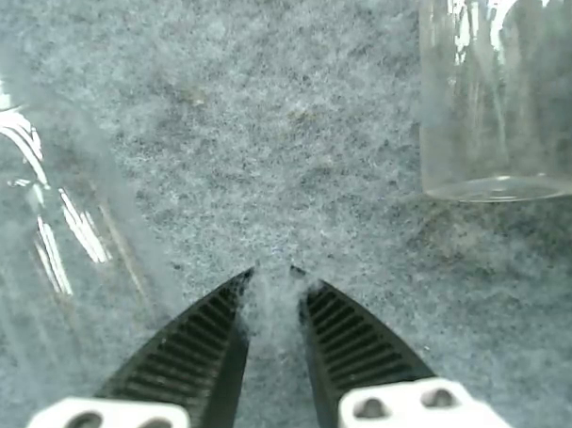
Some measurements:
**what depth is the point at x=187, y=272 at
(Unit: millimeters)**
about 136 mm

**What is the Euclidean distance between the point at x=281, y=233 and the point at x=187, y=272? (Unit: millimeters)**
about 33 mm

**How far is the point at x=498, y=66 from me, looking through this camera? (Unit: millimeters)**
about 138 mm

**From where this photo was taken, how far away is the point at x=160, y=92? (Unit: millimeters)**
about 142 mm

**Which is nearer in depth, the point at x=281, y=233 or the point at x=228, y=386?**
the point at x=228, y=386

**Is the point at x=491, y=187 more distant from the camera than 60 mm? True or false?**
true

**If I'm looking through this camera, how far away is the point at x=501, y=53? (Unit: millimeters)**
about 138 mm

